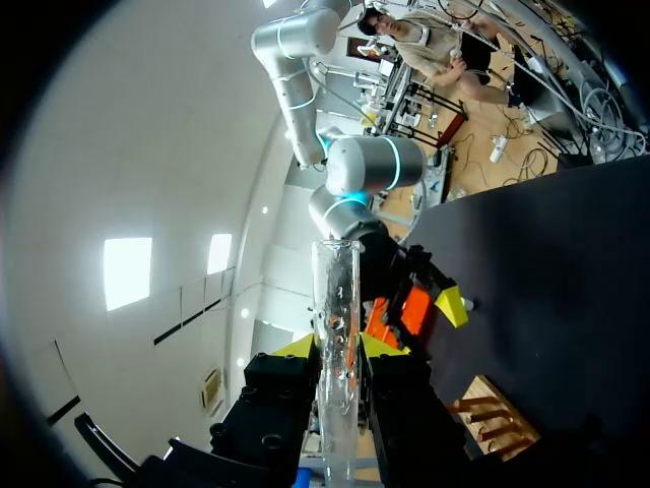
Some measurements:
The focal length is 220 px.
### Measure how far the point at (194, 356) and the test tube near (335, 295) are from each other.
141.0 inches

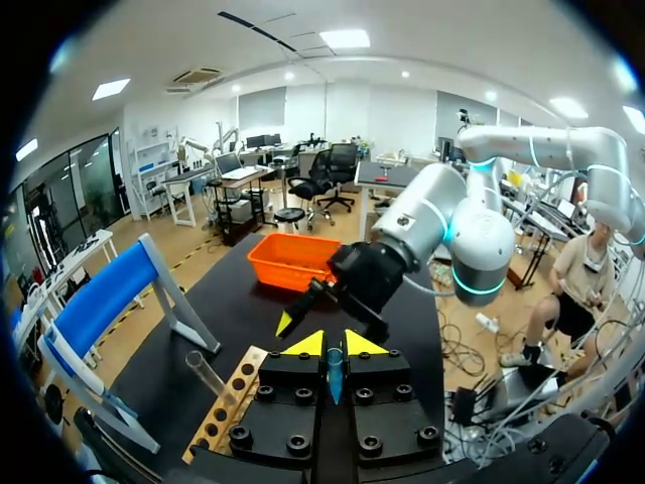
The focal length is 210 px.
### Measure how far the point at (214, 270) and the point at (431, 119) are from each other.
206.3 inches

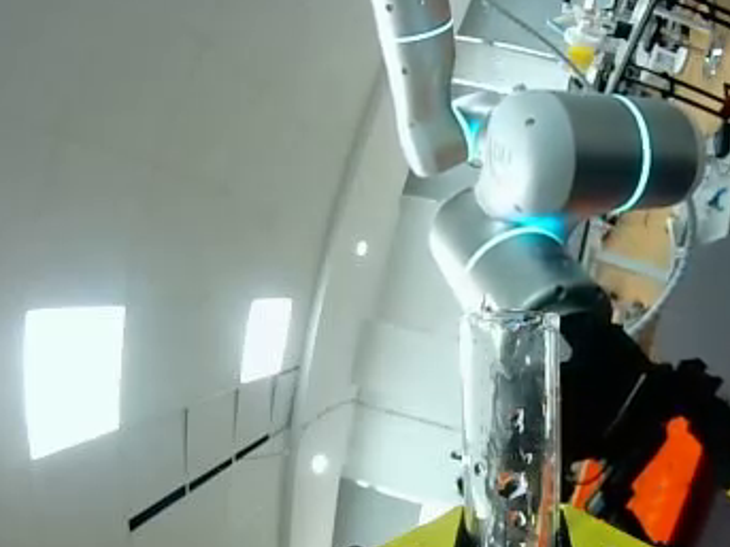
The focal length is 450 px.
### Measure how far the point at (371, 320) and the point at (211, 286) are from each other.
120.2 inches

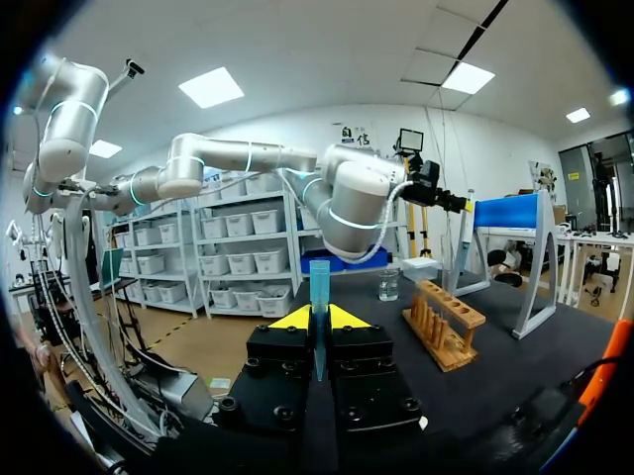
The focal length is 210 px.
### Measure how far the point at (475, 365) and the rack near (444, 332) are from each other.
3.4 inches

